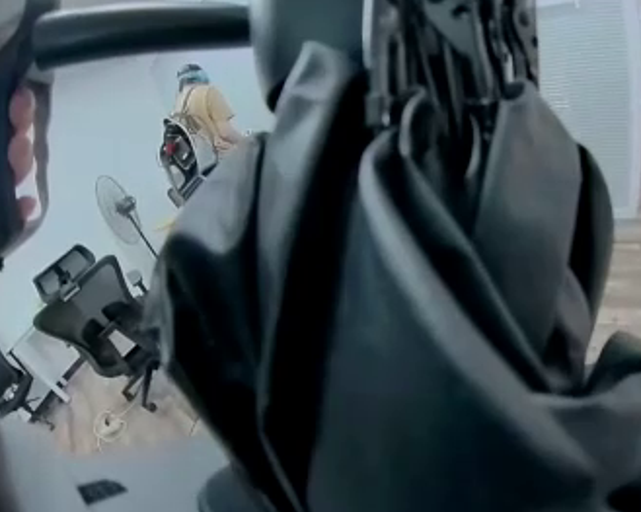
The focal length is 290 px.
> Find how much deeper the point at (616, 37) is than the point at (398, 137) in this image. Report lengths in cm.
About 62.8cm.
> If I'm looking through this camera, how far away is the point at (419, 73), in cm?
About 8.7cm.
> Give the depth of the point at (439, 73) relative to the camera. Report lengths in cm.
About 8.5cm.
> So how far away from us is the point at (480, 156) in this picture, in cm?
About 8.1cm.
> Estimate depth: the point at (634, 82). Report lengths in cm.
About 75.2cm.
